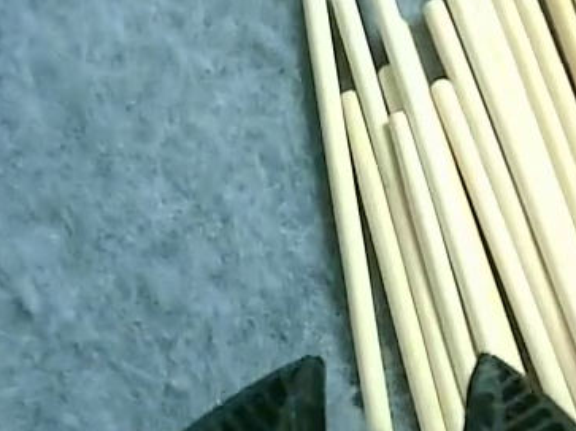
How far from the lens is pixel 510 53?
0.173 m

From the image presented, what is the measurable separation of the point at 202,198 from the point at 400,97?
5.3 centimetres

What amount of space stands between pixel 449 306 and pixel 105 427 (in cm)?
8.1

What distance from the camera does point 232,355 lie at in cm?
16.4

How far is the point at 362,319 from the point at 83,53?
0.304 feet

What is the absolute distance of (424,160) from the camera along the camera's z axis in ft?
0.540

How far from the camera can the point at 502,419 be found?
105 mm

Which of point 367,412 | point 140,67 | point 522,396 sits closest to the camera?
point 522,396

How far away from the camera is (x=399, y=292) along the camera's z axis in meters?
0.161

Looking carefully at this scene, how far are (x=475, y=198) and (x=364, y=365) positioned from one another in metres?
0.047

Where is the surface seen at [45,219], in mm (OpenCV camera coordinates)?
(-55, 1, 172)

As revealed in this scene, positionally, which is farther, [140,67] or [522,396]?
[140,67]

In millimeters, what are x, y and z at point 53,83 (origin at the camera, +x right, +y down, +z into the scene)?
(-55, -31, 179)

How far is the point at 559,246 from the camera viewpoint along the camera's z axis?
0.160 metres

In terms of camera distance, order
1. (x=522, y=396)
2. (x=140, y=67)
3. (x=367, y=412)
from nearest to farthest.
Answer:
(x=522, y=396), (x=367, y=412), (x=140, y=67)

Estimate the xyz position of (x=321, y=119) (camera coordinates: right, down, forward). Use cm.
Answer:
(0.8, -2.3, 17.2)

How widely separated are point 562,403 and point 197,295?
86 mm

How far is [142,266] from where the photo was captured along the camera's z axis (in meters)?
0.169

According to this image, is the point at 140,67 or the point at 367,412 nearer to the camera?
the point at 367,412

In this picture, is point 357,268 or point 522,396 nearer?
point 522,396

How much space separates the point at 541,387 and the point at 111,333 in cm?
9.8

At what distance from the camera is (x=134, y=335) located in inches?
6.53

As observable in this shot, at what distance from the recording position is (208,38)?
0.591 ft
